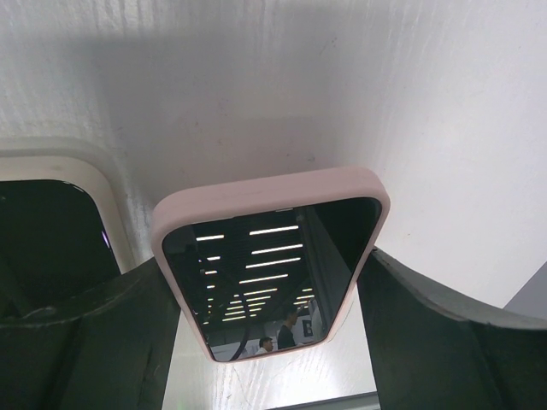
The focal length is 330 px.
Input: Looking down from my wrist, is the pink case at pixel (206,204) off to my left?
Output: yes
